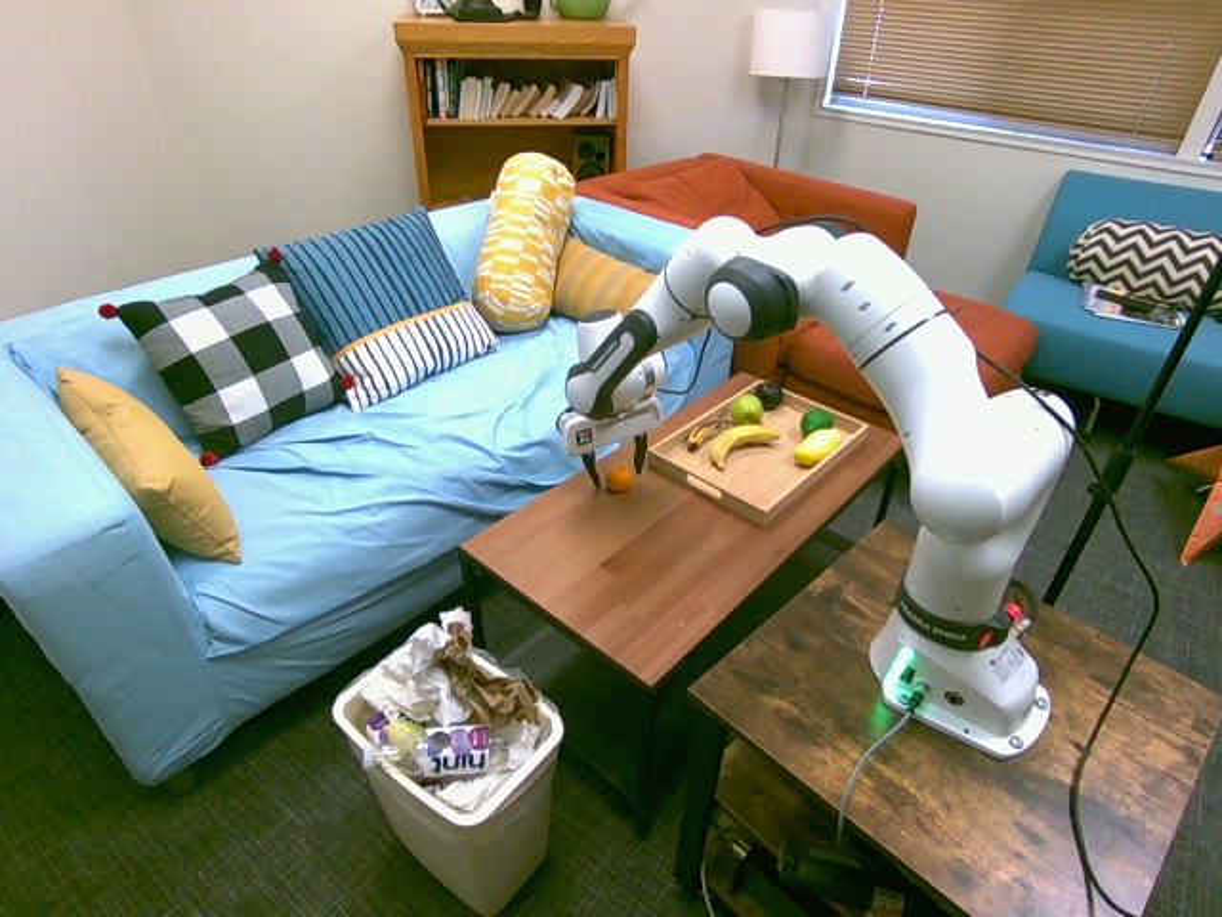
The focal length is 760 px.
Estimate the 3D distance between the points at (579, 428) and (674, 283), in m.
0.418
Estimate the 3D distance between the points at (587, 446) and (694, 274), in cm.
48.7
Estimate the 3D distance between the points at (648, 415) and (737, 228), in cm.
51.5
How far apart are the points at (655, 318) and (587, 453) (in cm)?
41.3
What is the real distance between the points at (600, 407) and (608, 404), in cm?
1.4
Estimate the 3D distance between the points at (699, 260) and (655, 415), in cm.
48.4
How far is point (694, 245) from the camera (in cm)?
98.8
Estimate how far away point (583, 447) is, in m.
1.399
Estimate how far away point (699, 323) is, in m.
1.057
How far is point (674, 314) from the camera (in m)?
1.051
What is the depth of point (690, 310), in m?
1.036
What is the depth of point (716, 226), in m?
0.966
